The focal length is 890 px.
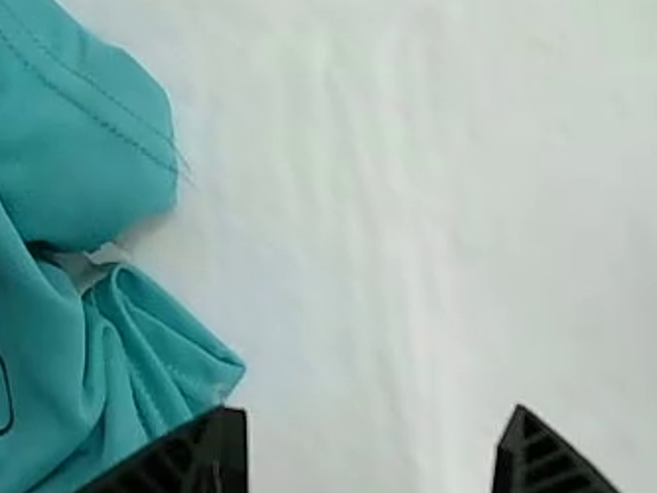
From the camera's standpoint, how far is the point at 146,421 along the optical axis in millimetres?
253

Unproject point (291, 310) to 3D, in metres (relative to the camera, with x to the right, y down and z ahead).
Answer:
(-0.011, 0.018, 0.250)

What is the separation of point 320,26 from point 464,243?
0.227 ft

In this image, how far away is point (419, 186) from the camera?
241 mm

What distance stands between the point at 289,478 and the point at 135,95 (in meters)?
0.116

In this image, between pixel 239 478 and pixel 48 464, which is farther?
pixel 48 464

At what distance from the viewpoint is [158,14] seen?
0.818 feet

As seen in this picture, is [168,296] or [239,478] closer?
[239,478]

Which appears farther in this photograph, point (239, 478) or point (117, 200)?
point (117, 200)

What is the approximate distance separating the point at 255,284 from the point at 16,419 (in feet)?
0.251

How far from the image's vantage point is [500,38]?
0.234m

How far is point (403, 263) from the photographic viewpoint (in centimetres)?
24.3

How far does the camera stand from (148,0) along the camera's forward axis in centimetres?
25.0

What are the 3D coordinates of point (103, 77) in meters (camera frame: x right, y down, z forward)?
(-0.058, -0.043, 0.230)

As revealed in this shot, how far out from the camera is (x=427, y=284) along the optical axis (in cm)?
24.3

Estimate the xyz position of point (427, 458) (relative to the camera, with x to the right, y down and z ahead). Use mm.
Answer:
(28, 59, 247)

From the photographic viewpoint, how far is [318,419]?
0.252 meters

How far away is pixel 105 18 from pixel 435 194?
0.104 metres

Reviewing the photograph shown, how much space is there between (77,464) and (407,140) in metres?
0.126

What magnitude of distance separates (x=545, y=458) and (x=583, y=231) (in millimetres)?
129

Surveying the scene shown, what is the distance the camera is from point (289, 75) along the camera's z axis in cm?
24.5
